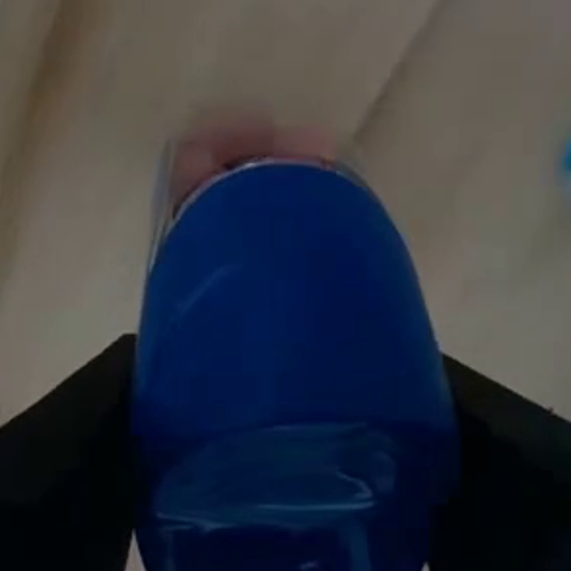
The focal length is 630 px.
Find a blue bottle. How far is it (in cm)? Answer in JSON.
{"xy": [292, 424], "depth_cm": 7.0}
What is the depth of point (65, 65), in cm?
15.5
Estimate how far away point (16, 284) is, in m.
0.180
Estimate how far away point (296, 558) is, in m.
0.076
